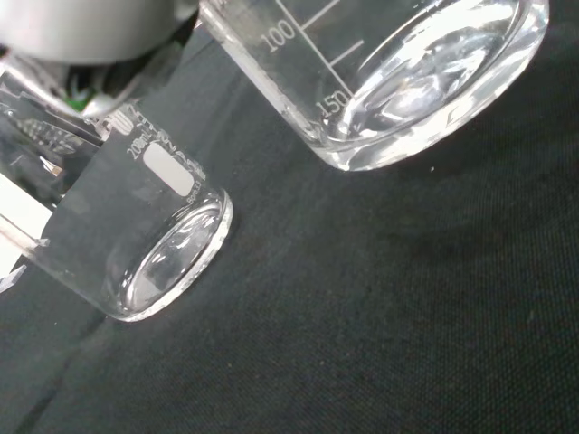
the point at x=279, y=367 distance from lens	12.9 centimetres.
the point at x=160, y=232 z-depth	19.6 centimetres.
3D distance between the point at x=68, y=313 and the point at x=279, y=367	17.2 centimetres.
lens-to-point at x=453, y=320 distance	10.3 centimetres.
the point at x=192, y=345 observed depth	16.3 centimetres.
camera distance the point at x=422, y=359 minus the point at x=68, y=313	-16.4 centimetres.
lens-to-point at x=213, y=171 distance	26.4 centimetres.
